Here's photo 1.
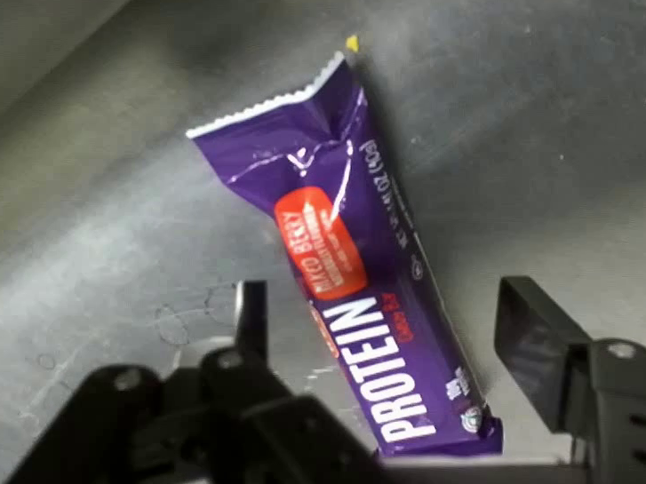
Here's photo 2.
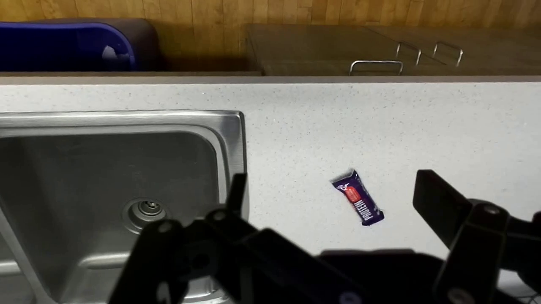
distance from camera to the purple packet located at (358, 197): 22.7 inches
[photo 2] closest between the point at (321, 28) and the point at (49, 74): the point at (49, 74)
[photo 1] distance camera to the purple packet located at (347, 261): 7.4 inches
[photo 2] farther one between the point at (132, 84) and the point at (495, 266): the point at (132, 84)
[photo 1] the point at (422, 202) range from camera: 7.9 inches
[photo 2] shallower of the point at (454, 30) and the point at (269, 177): the point at (269, 177)
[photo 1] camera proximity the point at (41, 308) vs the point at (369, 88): the point at (369, 88)
